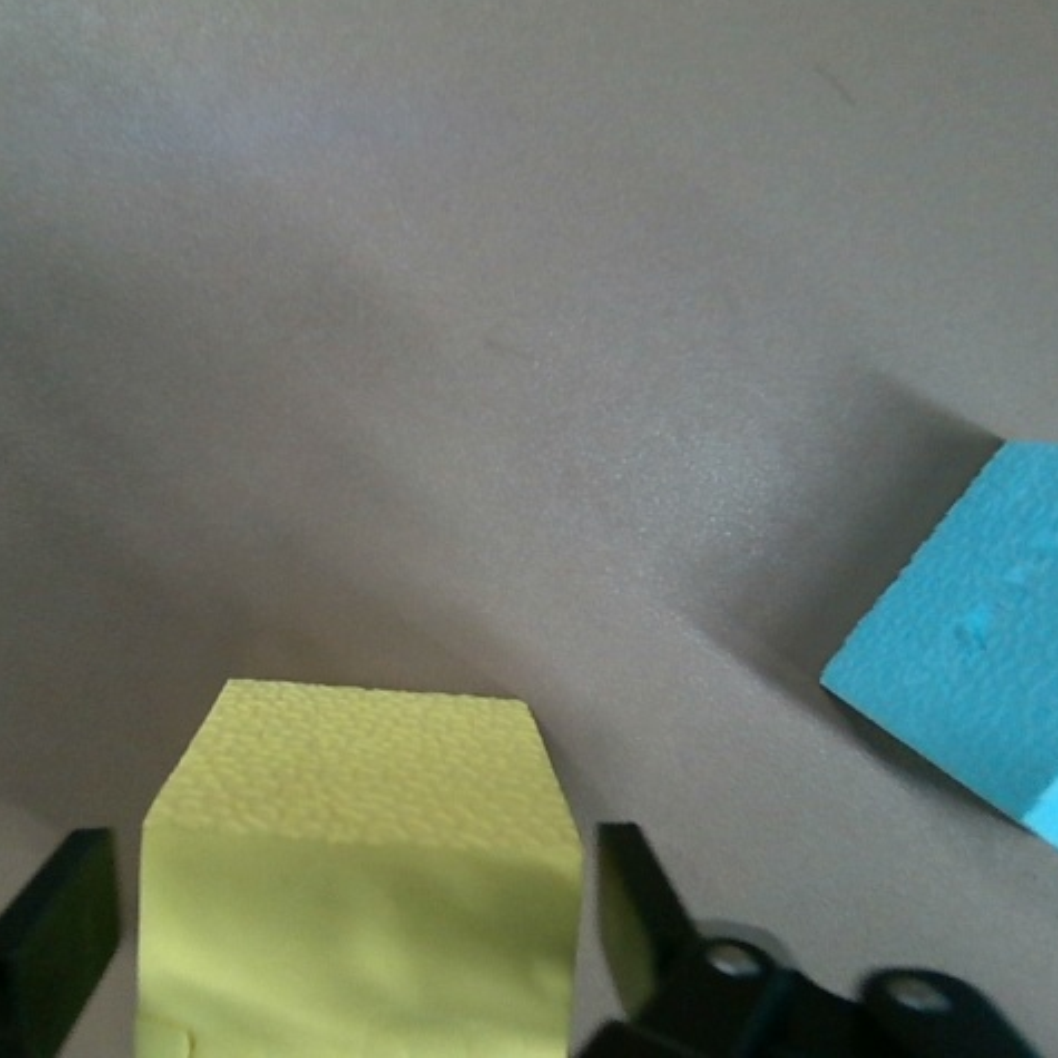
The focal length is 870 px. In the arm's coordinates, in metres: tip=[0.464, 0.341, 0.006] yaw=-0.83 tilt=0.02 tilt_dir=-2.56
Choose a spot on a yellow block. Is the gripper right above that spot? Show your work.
Yellow block: at (361, 856)
Where the gripper would land: (358, 840)
Error right in the image ≈ 0.003 m
Error up in the image ≈ 0.023 m
Image right, in the arm's axes = (cos(yaw), sin(yaw)) = (cos(-0.83), sin(-0.83)) = (0.675, -0.738)
Image up, in the arm's axes = (-sin(yaw), cos(yaw)) = (0.738, 0.675)
Move = error right * image right + error up * image up = 0.003 * (0.675, -0.738) + 0.023 * (0.738, 0.675) = (0.019, 0.013) m
Goal = tip + move = (0.464, 0.341) + (0.019, 0.013) = (0.483, 0.354) m
Distance to move = sqrt(0.019^2 + 0.013^2) = 0.023 m
Lined up (within 0.02 m)? 0.023 >= 0.02, so no
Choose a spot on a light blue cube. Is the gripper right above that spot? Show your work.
Light blue cube: at (985, 658)
Where the gripper would land: (358, 840)
Error right in the image ≈ 0.103 m
Error up in the image ≈ 0.040 m
Image right, in the arm's axes = (cos(yaw), sin(yaw)) = (cos(-0.83), sin(-0.83)) = (0.675, -0.738)
Image up, in the arm's axes = (-sin(yaw), cos(yaw)) = (0.738, 0.675)
Move = error right * image right + error up * image up = 0.103 * (0.675, -0.738) + 0.040 * (0.738, 0.675) = (0.099, -0.049) m
Goal = tip + move = (0.464, 0.341) + (0.099, -0.049) = (0.563, 0.292) m
Distance to move = sqrt(0.099^2 + (-0.049)^2) = 0.110 m
Lined up (within 0.02 m)? 0.110 >= 0.02, so no
